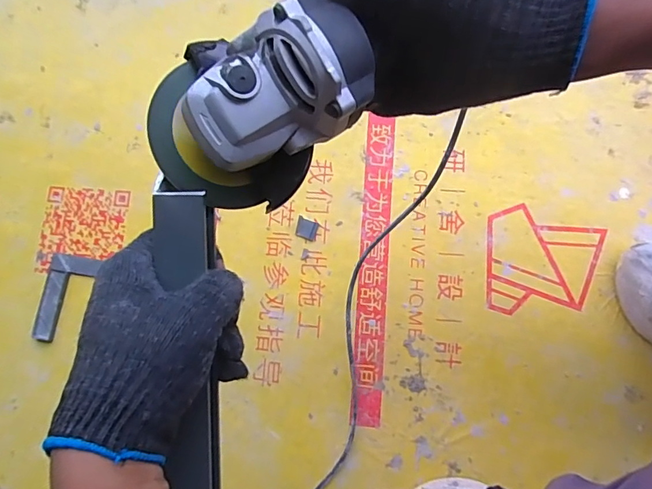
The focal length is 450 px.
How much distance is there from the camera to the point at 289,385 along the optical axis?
0.669 metres

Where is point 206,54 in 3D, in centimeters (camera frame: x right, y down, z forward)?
(-7.4, -11.8, 28.0)

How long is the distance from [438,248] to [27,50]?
76.8cm

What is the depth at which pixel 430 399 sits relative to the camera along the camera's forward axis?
2.140 feet

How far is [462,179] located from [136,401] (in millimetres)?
600

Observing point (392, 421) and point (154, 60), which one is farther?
point (154, 60)

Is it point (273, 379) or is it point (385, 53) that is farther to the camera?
point (273, 379)

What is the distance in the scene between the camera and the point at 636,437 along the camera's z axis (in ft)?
2.039

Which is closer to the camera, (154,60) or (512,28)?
(512,28)

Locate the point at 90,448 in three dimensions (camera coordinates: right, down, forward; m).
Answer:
(-0.107, 0.093, 0.205)

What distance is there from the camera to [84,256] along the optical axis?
27.82 inches

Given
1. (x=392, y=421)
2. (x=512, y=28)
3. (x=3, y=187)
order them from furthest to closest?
(x=3, y=187) > (x=392, y=421) > (x=512, y=28)

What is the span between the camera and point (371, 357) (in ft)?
2.193

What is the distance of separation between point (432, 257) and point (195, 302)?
507 mm

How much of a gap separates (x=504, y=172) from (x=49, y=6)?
2.696ft

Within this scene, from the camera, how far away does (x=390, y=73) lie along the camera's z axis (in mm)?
254

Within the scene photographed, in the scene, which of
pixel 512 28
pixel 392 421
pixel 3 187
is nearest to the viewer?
pixel 512 28

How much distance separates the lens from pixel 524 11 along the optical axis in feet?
0.733

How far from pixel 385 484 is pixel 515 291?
334mm

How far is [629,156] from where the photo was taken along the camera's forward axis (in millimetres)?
693

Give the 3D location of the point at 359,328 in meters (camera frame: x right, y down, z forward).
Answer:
(0.050, 0.127, 0.679)

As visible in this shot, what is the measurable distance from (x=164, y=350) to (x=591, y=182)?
68.7 centimetres

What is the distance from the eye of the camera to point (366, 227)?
700 mm
